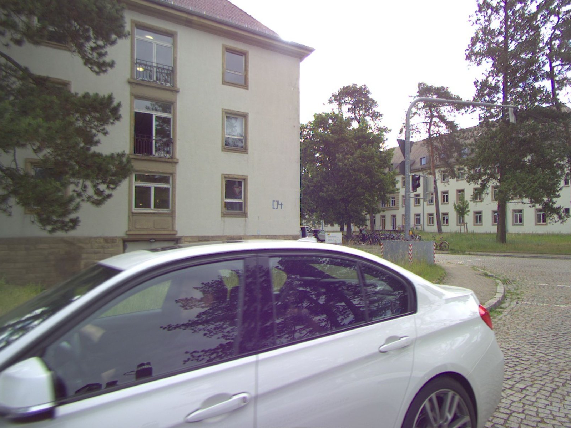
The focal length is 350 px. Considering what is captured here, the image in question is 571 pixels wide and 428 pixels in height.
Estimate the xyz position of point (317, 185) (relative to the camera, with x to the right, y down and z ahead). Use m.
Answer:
(3.28, -2.75, 35.14)

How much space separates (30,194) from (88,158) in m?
2.94

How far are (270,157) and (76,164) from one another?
11.2 m

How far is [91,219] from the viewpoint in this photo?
16380 millimetres

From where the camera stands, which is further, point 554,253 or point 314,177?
point 314,177

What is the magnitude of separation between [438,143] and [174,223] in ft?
138

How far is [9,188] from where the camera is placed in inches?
356

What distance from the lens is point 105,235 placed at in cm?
1660

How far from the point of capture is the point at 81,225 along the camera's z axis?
1620 centimetres

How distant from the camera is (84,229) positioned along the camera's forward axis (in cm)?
1627

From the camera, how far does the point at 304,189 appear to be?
116ft

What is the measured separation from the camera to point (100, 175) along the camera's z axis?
11.8 meters

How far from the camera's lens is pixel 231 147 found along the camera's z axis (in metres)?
19.5

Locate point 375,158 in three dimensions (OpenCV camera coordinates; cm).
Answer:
(839, -496, 3218)

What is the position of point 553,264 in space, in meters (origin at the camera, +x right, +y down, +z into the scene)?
(10.80, 1.94, 13.59)

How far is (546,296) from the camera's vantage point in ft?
25.5

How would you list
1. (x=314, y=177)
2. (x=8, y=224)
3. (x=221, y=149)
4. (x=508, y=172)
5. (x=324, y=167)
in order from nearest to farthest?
(x=8, y=224) → (x=221, y=149) → (x=508, y=172) → (x=314, y=177) → (x=324, y=167)

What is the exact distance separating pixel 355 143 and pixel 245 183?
18.9 meters

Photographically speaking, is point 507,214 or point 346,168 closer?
point 346,168

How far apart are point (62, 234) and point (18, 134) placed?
8.97 metres

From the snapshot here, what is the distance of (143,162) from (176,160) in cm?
156

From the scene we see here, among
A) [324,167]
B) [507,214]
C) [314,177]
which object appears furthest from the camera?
[507,214]
